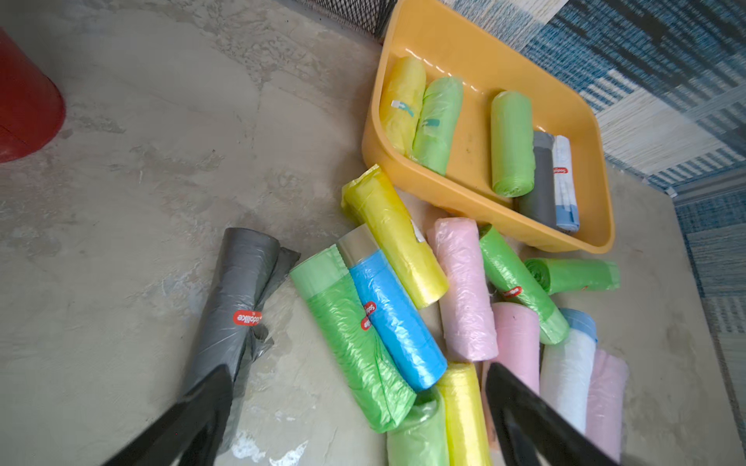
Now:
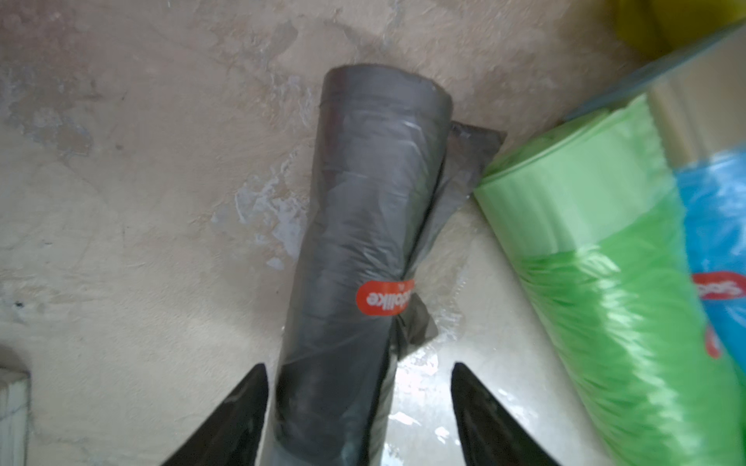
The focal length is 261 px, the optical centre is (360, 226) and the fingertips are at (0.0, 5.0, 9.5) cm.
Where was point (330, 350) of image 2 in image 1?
[217, 343]
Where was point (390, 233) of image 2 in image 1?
[250, 291]
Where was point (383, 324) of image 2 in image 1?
[244, 330]
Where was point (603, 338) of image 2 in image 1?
[331, 327]
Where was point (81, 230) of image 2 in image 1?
[28, 305]
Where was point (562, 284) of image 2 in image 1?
[316, 308]
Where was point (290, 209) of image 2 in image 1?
[196, 288]
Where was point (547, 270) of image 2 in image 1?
[312, 304]
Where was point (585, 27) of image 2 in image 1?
[337, 214]
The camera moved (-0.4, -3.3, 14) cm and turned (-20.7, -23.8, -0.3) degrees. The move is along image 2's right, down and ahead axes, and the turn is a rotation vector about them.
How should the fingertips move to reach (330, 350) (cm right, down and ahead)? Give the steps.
Same point in image 1: (217, 343)
Lens distortion: small
Corrected for the turn = (217, 343) rotated by (20.7, 23.8, 0.3) degrees = (344, 233)
Parallax in y = 233 − 350 = -117 px
Pixels from centre = 233 − 226 = 7 px
Depth = (focal length × move down − pixels from centre × move ahead) ÷ parallax = (261 × (-3.3) − 7 × 14) ÷ (-117) = (-861.3 − 98) ÷ (-117) = -959.3 ÷ (-117) = 8.2 cm
Right of the camera ≈ -0.9 cm
Down from the camera ≈ 3.6 cm
From the fingertips = (right, down, depth) − fingertips = (-0.9, 3.6, 8.2) − (0.0, 5.0, 9.5) = (-0.9, -1.4, -1.3) cm
Is that point where the fingertips would close? no
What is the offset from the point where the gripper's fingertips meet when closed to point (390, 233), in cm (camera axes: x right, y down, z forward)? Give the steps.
Same point in image 1: (250, 291)
Lens distortion: small, but non-square pixels can throw off triangulation
Depth ≈ 7.7 cm
Right of the camera = (x − centre x) × depth ÷ focal length = (390 − 360) × 7.7 ÷ 261 = 0.9 cm
Down from the camera = (y − centre y) × depth ÷ focal length = (233 − 226) × 7.7 ÷ 261 = 0.2 cm
From the fingertips = (right, down, depth) − fingertips = (0.9, 0.2, 7.7) − (0.0, 5.0, 9.5) = (0.9, -4.8, -1.8) cm
Is that point where the fingertips would close? no
